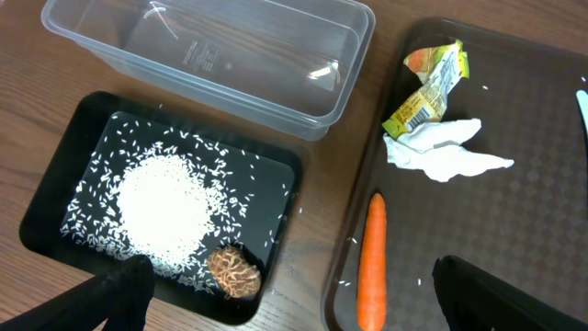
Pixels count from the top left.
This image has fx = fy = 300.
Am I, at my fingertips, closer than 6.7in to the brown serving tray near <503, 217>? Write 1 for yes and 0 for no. 0
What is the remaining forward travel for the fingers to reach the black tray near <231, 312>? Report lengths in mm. approx. 148mm
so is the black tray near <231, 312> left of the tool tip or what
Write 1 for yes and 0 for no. 1
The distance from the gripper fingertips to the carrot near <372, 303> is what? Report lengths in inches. approx. 9.5in
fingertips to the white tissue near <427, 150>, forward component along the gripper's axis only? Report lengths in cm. approx. 23.0cm
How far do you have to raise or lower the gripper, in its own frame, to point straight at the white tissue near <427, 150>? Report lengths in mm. 56mm down
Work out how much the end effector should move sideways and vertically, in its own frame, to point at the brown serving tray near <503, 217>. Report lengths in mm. 235mm to the right, then 128mm down
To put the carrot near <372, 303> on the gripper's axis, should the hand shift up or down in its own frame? down
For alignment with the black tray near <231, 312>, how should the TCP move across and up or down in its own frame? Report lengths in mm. 69mm to the left, then 211mm down
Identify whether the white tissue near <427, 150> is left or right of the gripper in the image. right
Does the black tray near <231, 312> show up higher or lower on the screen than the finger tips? lower
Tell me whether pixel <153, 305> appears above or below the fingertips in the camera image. below
